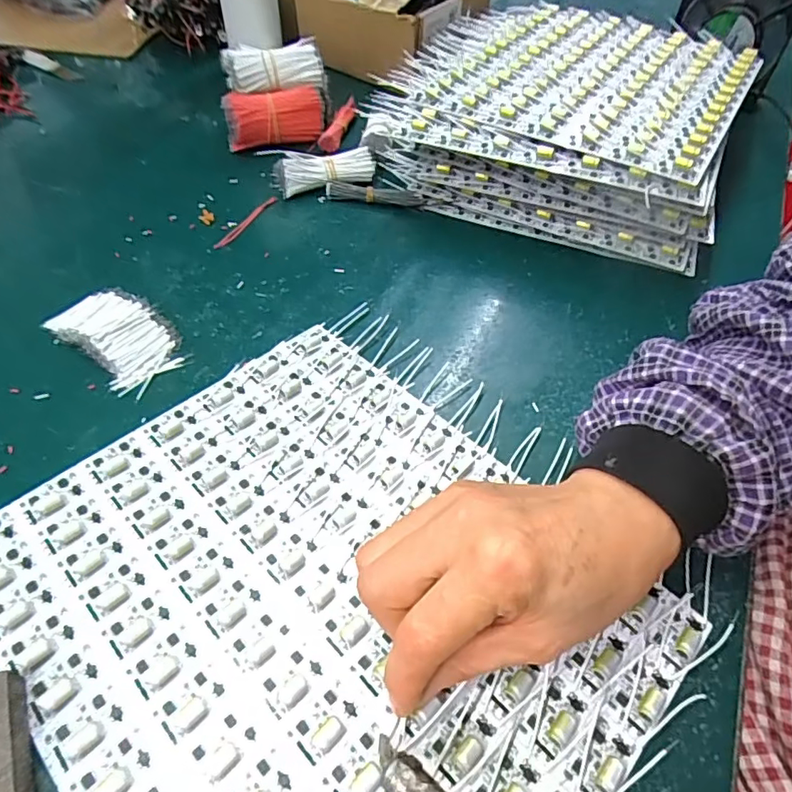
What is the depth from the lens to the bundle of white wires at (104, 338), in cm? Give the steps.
Edge pixels: (52, 316), (140, 397)
Real span across the line of sight ≈ 8.0 cm
Span in the image = √((140 − 52)² + (397 − 316)²) = 120 px
Focal length ≈ 540 px
Distance from the camera = focal length × real span ÷ span in the image = 540 × 8.0 ÷ 120 = 36.0 cm
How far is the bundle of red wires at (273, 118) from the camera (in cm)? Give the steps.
Edge pixels: (226, 122), (325, 110)
Real span across the line of sight ≈ 9.8 cm
Span in the image = √((325 − 226)² + (122 − 110)²) = 100 px
Distance from the camera = focal length × real span ÷ span in the image = 540 × 9.8 ÷ 100 = 52.9 cm
